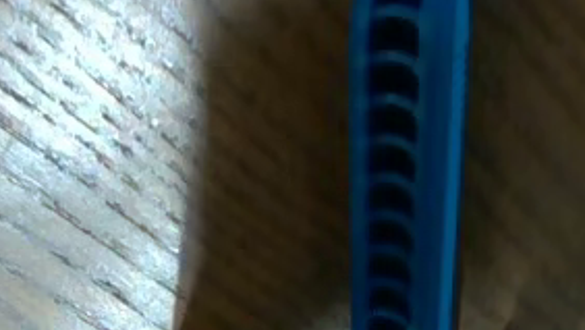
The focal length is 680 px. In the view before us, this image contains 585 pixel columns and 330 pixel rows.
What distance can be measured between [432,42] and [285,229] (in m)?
0.030

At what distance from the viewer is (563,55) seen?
0.073 m

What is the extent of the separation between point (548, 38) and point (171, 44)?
0.136 feet

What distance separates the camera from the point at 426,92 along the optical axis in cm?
7.3

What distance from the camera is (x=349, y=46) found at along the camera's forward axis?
0.073 m

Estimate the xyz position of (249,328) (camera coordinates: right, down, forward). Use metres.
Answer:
(-0.006, 0.022, 0.092)

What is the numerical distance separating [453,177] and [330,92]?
0.017m

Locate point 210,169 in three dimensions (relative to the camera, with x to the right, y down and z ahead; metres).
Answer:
(-0.010, 0.000, 0.082)

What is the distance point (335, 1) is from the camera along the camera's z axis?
0.072m

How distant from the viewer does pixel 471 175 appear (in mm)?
80

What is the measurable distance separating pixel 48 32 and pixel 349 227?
0.136 feet

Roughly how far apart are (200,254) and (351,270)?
0.064ft

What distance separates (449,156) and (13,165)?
0.052 metres

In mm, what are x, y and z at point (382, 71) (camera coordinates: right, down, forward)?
(10, -10, 72)

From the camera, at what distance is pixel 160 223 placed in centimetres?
8.6

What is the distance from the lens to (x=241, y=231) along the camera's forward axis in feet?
0.280

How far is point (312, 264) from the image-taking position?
3.42 inches

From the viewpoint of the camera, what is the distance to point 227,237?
8.6 cm
